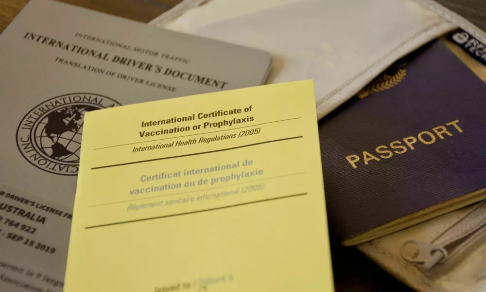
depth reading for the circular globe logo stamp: 25.6 centimetres
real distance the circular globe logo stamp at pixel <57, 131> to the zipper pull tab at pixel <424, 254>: 17.2 centimetres
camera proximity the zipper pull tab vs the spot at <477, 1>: The zipper pull tab
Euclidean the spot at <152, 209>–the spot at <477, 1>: 22.5 centimetres
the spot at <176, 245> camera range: 19.2 centimetres
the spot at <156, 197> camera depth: 19.7 centimetres
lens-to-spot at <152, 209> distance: 19.6 centimetres
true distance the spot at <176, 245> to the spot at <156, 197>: 1.9 centimetres
